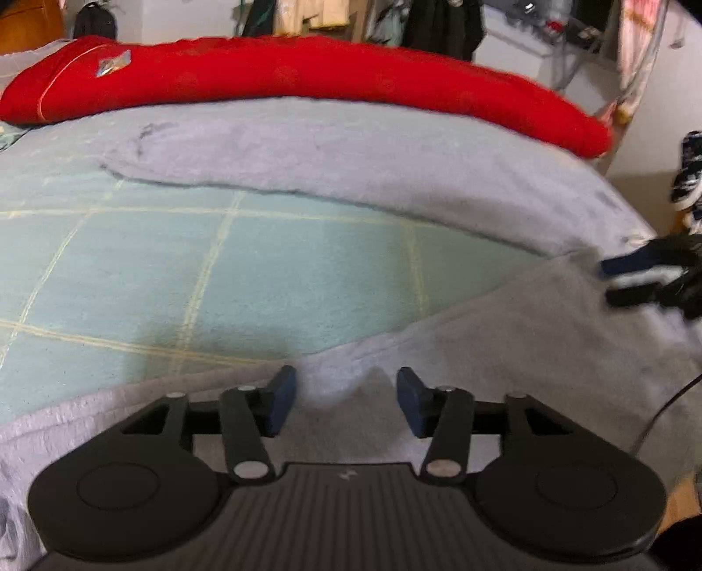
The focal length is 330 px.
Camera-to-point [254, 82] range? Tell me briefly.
20.2 inches or so.
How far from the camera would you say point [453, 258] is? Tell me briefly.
About 10.4 inches.
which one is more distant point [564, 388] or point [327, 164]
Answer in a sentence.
I think point [327, 164].
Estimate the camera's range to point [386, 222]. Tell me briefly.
11.2 inches or so.
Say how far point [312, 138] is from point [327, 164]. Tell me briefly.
approx 3.3 inches
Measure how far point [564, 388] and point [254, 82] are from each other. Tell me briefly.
About 26.1 inches.
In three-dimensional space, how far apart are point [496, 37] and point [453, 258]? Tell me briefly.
Roughly 103.9 inches.
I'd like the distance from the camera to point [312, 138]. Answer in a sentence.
It's 15.5 inches away.
